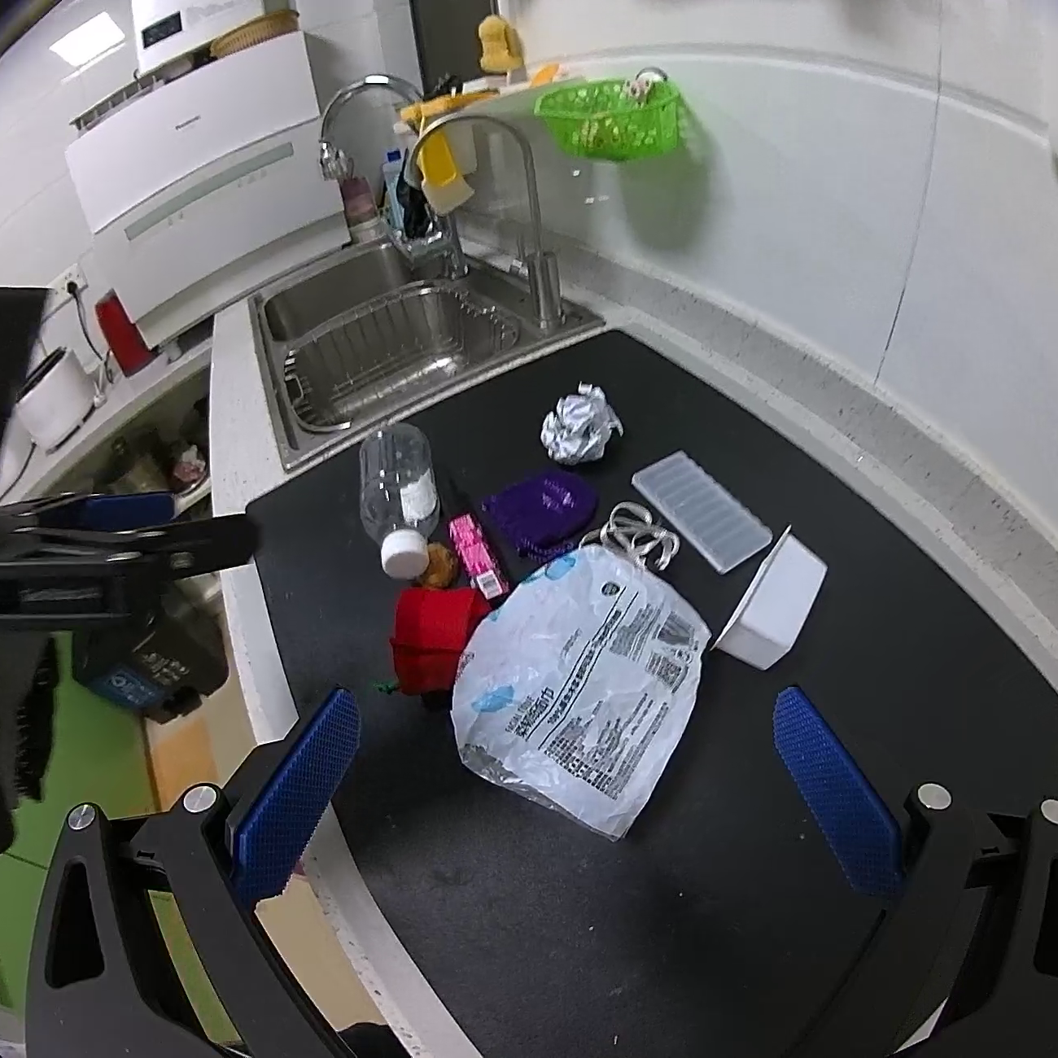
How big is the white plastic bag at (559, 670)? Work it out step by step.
Physical size ≈ 12.3 cm
Opposite edges: (478, 628), (681, 733)
Size in pixels = sqrt((681 - 478)^2 + (733 - 628)^2) = 229 px
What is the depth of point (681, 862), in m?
0.226
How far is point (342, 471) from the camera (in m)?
0.431
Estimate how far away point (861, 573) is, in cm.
32.3
